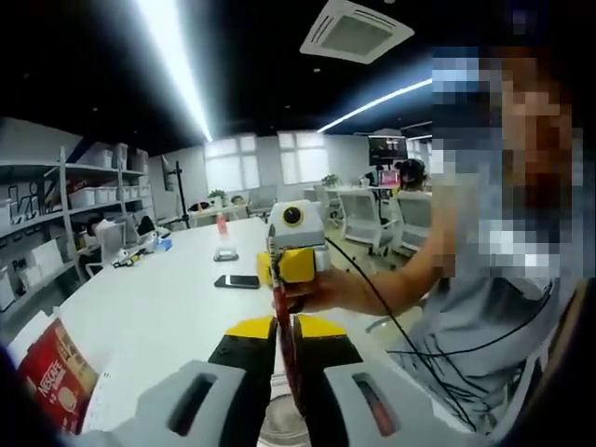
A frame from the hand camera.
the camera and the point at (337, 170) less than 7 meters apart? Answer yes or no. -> yes
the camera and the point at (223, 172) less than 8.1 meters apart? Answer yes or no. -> yes
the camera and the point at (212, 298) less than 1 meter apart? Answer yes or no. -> yes
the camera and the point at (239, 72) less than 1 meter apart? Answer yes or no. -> no
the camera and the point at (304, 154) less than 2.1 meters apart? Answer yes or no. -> no
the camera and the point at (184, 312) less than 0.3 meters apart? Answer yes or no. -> no
